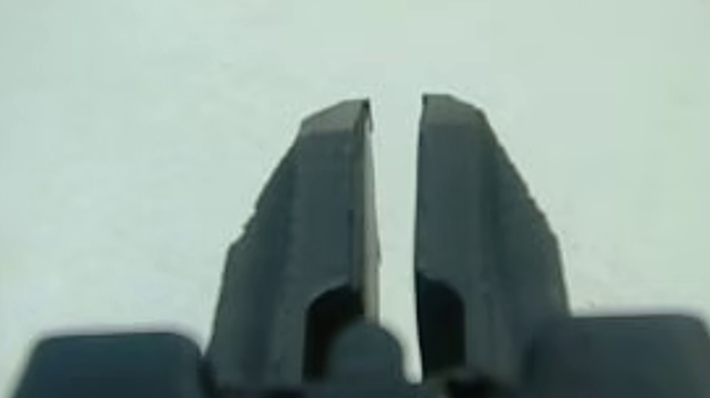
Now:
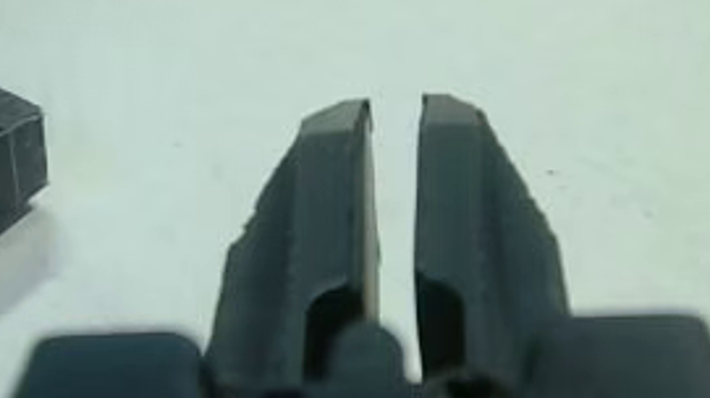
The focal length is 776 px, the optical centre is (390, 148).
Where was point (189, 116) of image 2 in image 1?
[147, 205]
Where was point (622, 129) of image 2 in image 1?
[582, 214]
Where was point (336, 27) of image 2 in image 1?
[302, 111]
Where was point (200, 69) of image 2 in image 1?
[161, 156]
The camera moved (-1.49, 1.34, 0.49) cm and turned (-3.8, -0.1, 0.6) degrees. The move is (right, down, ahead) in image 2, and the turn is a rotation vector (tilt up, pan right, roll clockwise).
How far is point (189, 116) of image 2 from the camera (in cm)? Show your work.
In image 1: (147, 205)
Lens distortion: small
Corrected for the turn = (147, 205) rotated by (3.8, 0.1, -0.6) degrees = (149, 156)
Disparity in x = 149 - 189 = -40 px
Pixels from centre = 149 - 390 = -241 px
Depth = (focal length * move right - pixels from centre * move ahead) / disparity = (776 * (-1.49) - (-241) * 0.49) / (-40) = (-1156.24 - (-118.09)) / (-40) = -1038.15 / (-40) = 26.0 cm
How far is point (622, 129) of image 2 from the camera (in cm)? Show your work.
In image 1: (582, 214)
Lens distortion: small
Corrected for the turn = (582, 214) rotated by (3.8, 0.1, -0.6) degrees = (583, 160)
Disparity in x = 583 - 622 = -39 px
Pixels from centre = 583 - 390 = 193 px
Depth = (focal length * move right - pixels from centre * move ahead) / disparity = (776 * (-1.49) - 193 * 0.49) / (-39) = (-1156.24 - 94.57) / (-39) = -1250.81 / (-39) = 32.1 cm
